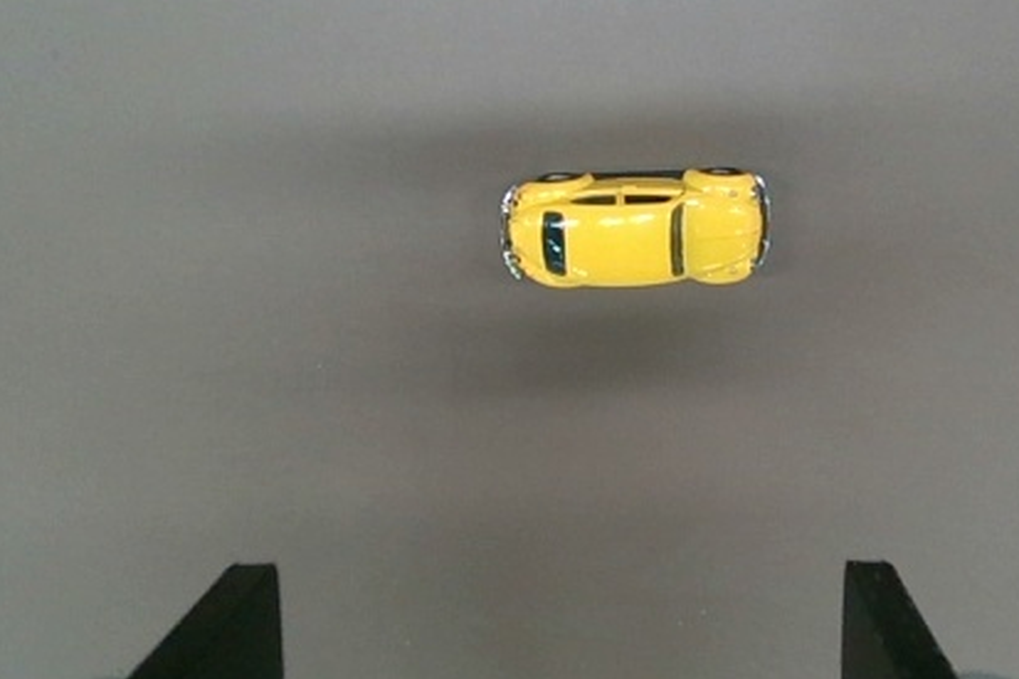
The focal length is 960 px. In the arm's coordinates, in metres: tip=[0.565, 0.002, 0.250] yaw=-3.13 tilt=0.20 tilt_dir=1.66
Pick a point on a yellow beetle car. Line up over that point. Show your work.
Yellow beetle car: pixel (679, 223)
Where the gripper would land: (588, 217)
Gap right in the image: about 0.037 m
Gap up in the image: about -0.004 m
Image right, in the arm's axes = (cos(yaw), sin(yaw)) = (cos(-3.13), sin(-3.13)) = (-1.000, -0.012)
Image up, in the arm's axes = (-sin(yaw), cos(yaw)) = (0.012, -1.000)
Move = gap right * image right + gap up * image up = 0.037 * (-1.000, -0.012) + (-0.004) * (0.012, -1.000) = (-0.037, 0.004) m
Goal = tip + move = (0.565, 0.002) + (-0.037, 0.004) = (0.528, 0.006) m
Distance to move = sqrt((-0.037)^2 + 0.004^2) = 0.037 m
Lined up to begin with (within 0.02 m)? 0.037 >= 0.02, so no
